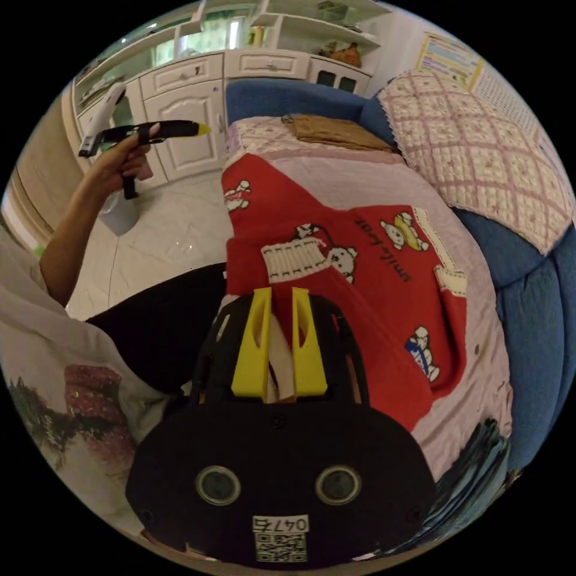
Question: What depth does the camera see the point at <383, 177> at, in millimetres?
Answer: 778

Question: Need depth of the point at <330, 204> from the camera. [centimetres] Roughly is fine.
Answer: 61

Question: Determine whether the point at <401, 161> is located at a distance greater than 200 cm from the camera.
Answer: No

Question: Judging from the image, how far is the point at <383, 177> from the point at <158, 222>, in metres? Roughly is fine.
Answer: 2.61

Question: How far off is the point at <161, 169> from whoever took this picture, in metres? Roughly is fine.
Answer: 1.61

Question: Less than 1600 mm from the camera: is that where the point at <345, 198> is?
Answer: Yes

